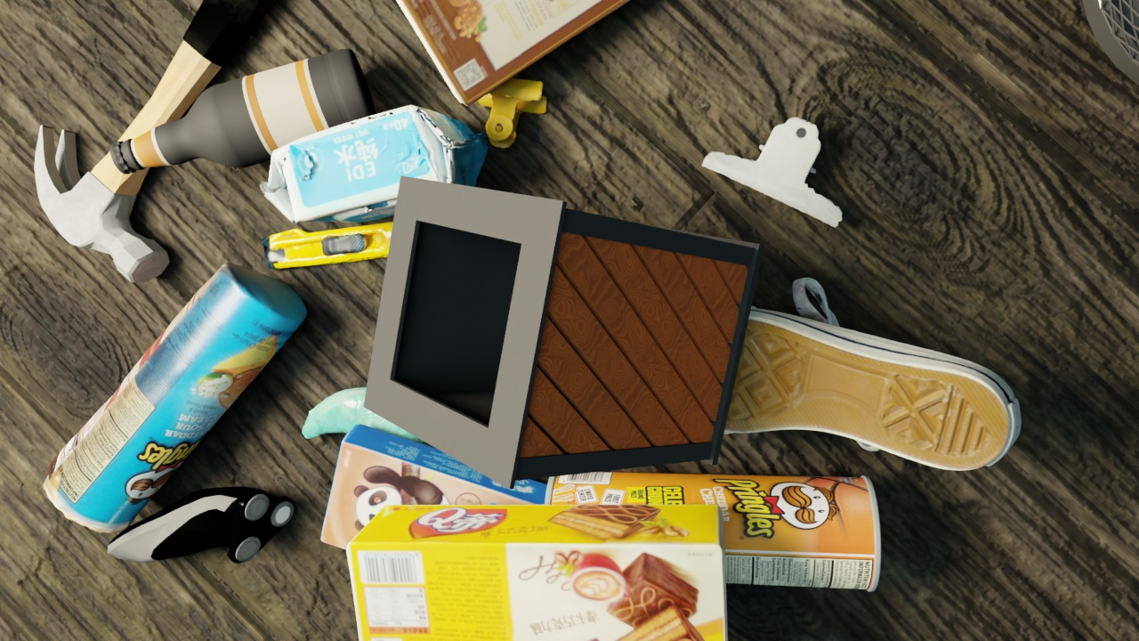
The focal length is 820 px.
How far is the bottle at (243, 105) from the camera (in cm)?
58.3
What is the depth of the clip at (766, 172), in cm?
56.6
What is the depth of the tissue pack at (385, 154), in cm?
57.2
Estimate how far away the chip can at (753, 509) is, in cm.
56.3
